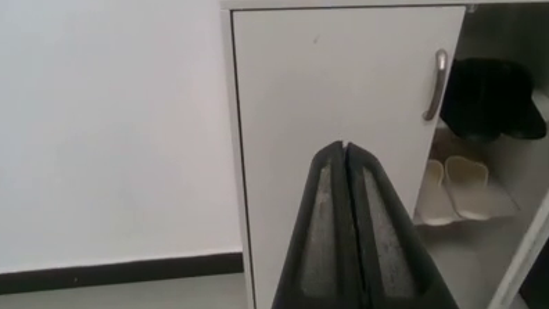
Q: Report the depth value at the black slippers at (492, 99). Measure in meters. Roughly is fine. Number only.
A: 0.65
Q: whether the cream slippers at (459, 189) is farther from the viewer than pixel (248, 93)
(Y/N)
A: Y
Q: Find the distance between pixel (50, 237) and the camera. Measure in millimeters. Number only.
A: 972
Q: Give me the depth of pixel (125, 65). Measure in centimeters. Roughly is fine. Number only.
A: 76
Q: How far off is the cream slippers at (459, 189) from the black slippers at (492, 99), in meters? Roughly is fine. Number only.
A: 0.22
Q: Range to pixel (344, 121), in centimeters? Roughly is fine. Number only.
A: 52
